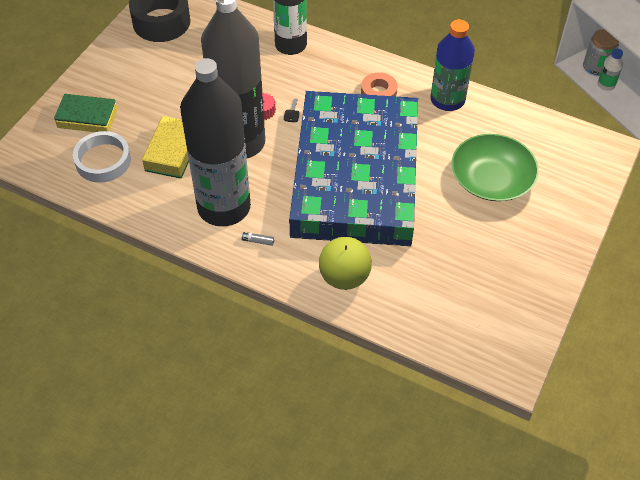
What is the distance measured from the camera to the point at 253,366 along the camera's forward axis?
2.239 meters

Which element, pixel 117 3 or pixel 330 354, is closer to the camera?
pixel 330 354

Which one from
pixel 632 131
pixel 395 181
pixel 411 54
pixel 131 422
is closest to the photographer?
pixel 395 181

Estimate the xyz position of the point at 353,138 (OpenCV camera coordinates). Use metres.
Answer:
(0.055, -0.168, 1.556)

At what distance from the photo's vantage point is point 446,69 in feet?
5.197

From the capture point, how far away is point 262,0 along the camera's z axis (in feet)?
9.826

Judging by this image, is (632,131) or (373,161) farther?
(632,131)

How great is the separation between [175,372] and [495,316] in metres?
1.033

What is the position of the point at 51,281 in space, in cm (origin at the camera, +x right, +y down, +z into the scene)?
(-67.9, 10.5, 237.6)

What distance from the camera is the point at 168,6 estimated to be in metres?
1.806

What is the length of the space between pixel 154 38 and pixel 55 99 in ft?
0.722

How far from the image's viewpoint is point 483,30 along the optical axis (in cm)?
291.8

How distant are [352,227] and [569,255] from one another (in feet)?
1.136

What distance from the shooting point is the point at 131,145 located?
1.612 m

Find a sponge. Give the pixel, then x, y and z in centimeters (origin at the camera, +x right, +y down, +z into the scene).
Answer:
[85,113], at (-40.4, -21.8, 161.9)

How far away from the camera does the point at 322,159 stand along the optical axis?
60.21 inches

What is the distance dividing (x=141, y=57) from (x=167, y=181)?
0.303 m

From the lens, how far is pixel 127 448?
2118 mm
